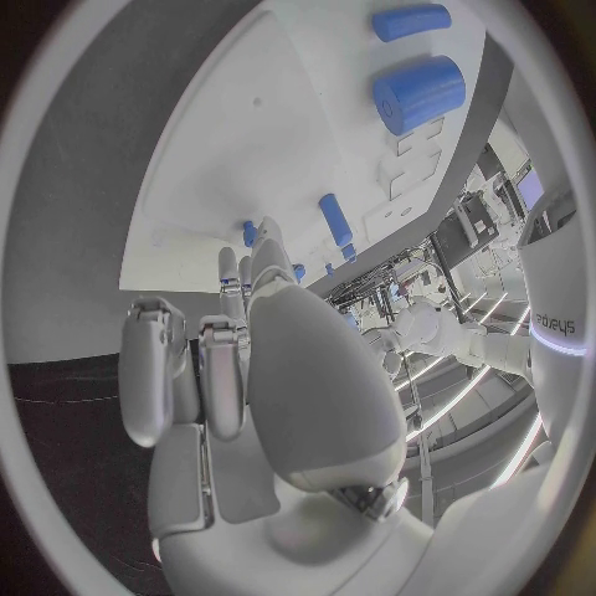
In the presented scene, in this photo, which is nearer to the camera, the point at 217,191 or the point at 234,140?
the point at 234,140

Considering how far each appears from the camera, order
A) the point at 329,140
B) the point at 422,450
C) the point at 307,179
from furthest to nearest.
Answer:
the point at 422,450
the point at 307,179
the point at 329,140

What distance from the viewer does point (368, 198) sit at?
186mm

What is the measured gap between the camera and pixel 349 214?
20.5 cm

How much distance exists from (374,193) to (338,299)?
678 mm

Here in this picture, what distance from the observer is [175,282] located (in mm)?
173

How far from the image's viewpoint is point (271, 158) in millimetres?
103

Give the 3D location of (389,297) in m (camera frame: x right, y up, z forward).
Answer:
(0.742, 0.001, 1.163)

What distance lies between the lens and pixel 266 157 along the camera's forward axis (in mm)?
101

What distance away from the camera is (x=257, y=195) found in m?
0.127

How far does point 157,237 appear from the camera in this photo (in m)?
0.108

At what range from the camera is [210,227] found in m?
0.133

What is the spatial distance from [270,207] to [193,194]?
69mm

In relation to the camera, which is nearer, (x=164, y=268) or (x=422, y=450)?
(x=164, y=268)

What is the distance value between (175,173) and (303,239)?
6.50 inches

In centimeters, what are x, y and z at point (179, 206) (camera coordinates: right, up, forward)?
(-8.2, 5.3, 9.9)

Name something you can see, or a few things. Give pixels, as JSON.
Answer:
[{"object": "cylinder", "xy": [416, 93]}]

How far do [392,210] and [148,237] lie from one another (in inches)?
12.43
